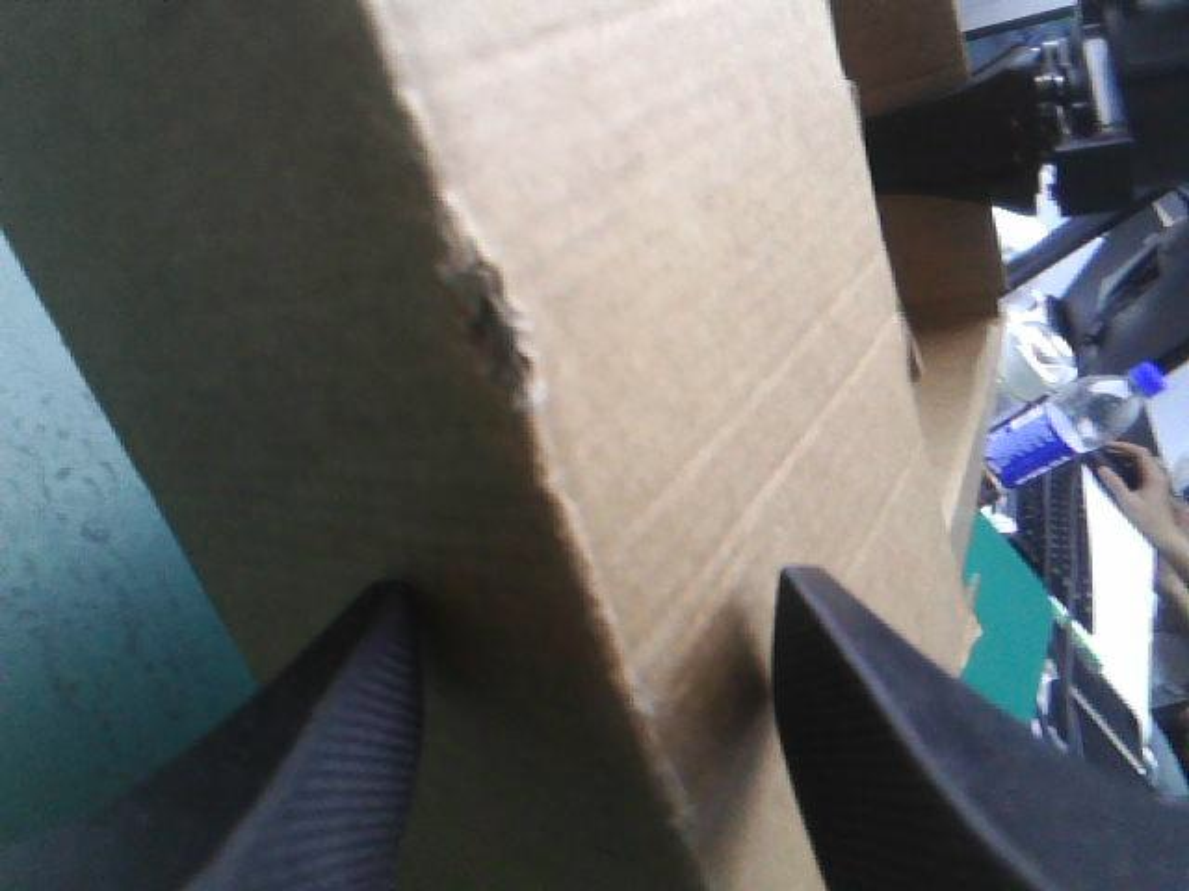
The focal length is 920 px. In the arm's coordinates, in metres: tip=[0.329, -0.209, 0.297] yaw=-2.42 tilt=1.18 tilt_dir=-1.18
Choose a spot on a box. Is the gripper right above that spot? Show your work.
Box: at (493, 305)
Going straight down, the gripper lands at: (600, 641)
Error right in the image ≈ -0.036 m
Error up in the image ≈ 0.016 m
Image right, in the arm's axes = (cos(yaw), sin(yaw)) = (cos(-2.42), sin(-2.42)) = (-0.751, -0.661)
Image up, in the arm's axes = (-sin(yaw), cos(yaw)) = (0.661, -0.751)
Move = error right * image right + error up * image up = -0.036 * (-0.751, -0.661) + 0.016 * (0.661, -0.751) = (0.038, 0.012) m
New position = tip + move = (0.329, -0.209) + (0.038, 0.012) = (0.367, -0.197) m
Length of the move = sqrt(0.038^2 + 0.012^2) = 0.040 m
Lined up (within 0.02 m)? 0.040 >= 0.02, so no
